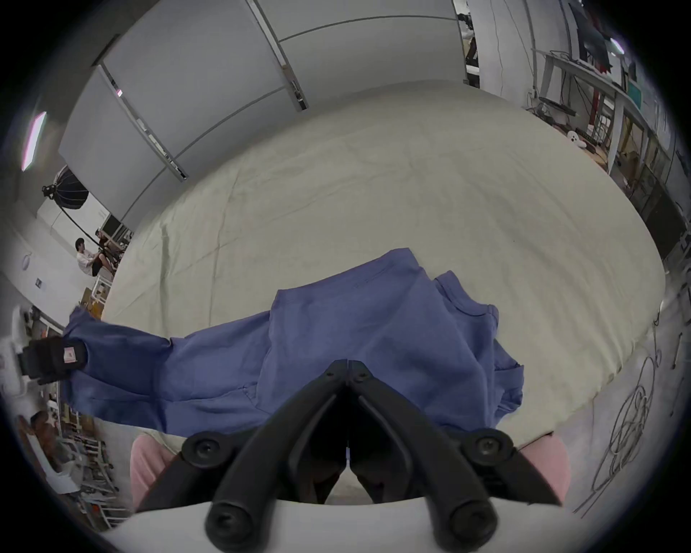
**Question:** Tell me the distance from the viewpoint to pixel (378, 296). In centimeters, please. Digits only.
**Answer:** 19.7

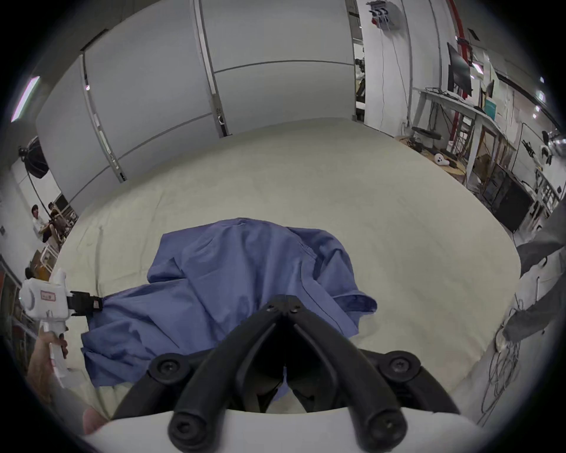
**Question:** Tell me the distance from the viewpoint to pixel (316, 153). In centimeters, please. Digits only.
**Answer:** 47.7

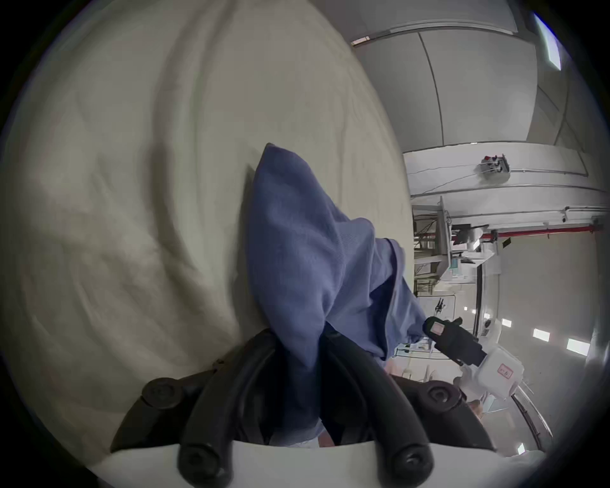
**Question:** Tell me the distance from the viewpoint to pixel (365, 142). In centimeters, please. Digits only.
**Answer:** 24.9

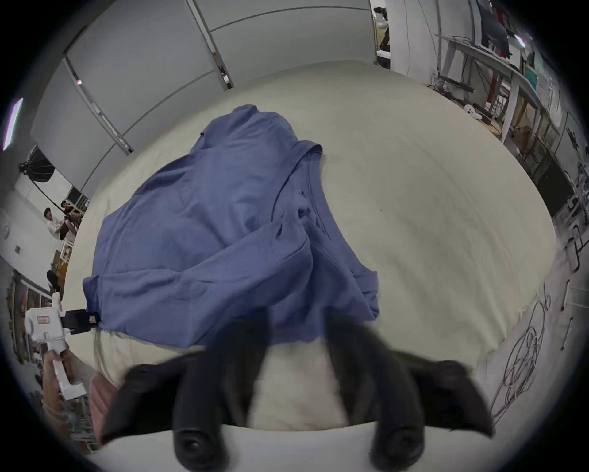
**Question:** Tell me the distance from the viewpoint to pixel (362, 320). In centimeters, please. Digits only.
**Answer:** 13.3

